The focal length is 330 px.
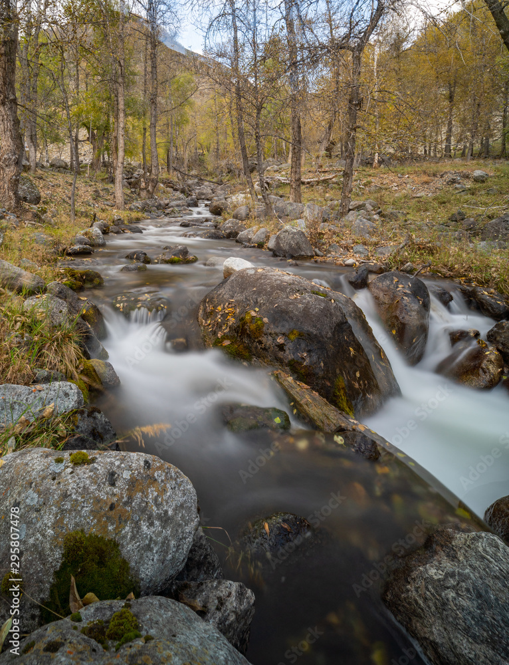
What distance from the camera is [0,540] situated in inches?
71.4

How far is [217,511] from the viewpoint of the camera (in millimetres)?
3133

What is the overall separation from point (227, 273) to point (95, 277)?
292 cm

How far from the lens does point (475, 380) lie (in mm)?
5492

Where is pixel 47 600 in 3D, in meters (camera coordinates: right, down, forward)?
(-1.08, 1.40, 1.73)

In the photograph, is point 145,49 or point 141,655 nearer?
point 141,655

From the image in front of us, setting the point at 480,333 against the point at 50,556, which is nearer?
the point at 50,556

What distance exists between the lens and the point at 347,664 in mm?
2172

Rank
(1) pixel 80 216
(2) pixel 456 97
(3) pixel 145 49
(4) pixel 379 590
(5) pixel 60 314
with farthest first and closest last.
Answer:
(2) pixel 456 97 > (3) pixel 145 49 > (1) pixel 80 216 > (5) pixel 60 314 > (4) pixel 379 590

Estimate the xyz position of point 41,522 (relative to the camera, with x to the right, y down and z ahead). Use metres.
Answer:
(-1.18, 1.05, 1.84)

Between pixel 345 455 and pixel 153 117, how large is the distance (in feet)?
77.4

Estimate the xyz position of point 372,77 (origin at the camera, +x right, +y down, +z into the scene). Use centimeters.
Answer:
(454, -980, 1273)

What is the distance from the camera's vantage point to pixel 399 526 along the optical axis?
2.99 meters

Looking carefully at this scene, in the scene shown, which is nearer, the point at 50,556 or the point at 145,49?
the point at 50,556

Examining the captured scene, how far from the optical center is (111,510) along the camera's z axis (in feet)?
6.48

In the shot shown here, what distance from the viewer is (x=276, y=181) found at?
2195 cm

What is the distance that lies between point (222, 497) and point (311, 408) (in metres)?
1.48

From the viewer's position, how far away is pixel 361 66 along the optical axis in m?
9.57

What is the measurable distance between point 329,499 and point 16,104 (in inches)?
501

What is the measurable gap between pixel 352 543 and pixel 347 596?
1.35ft

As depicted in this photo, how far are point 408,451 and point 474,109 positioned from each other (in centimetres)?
3159

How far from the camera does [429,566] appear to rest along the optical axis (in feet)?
8.05

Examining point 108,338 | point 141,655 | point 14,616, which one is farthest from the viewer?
point 108,338
